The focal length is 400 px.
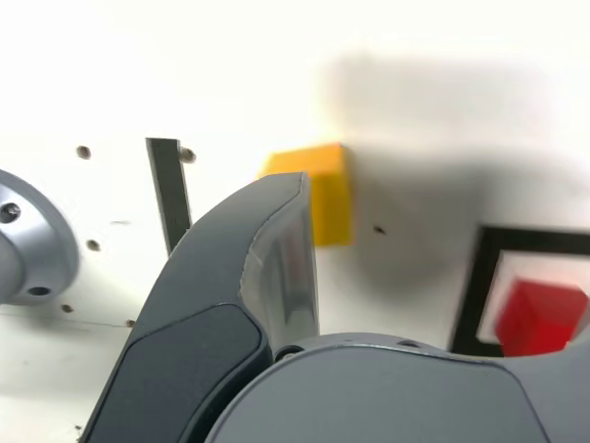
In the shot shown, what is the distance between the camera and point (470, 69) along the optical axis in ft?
0.610

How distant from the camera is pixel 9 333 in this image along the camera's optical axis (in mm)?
327

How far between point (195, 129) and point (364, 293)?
14.5cm

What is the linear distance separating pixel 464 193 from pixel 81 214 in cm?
23.5

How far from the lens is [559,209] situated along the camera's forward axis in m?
0.214

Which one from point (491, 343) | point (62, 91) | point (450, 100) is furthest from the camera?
point (491, 343)

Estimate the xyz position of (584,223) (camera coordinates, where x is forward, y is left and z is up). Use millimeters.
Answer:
(216, -161, -1)

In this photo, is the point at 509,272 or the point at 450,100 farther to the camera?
the point at 509,272

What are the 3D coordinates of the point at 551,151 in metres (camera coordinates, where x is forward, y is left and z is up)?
(0.199, -0.132, 0.036)

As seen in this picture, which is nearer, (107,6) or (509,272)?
(107,6)

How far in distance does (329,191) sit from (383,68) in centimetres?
6.7

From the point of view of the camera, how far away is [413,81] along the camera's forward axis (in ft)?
0.631

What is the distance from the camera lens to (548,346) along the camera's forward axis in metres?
0.208

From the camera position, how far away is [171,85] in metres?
0.210

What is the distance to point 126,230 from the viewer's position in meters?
0.260

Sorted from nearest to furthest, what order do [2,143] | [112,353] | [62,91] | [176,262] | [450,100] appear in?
[176,262] < [450,100] < [62,91] < [2,143] < [112,353]

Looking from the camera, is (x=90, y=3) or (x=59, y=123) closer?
(x=90, y=3)

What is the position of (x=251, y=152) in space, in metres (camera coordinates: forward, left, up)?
(0.223, 0.024, 0.038)

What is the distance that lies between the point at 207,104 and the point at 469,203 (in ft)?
0.503

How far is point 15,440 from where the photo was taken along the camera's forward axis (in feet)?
1.335

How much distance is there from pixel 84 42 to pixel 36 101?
0.161ft

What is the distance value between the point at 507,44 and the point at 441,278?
0.444 feet

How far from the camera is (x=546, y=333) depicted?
207 mm
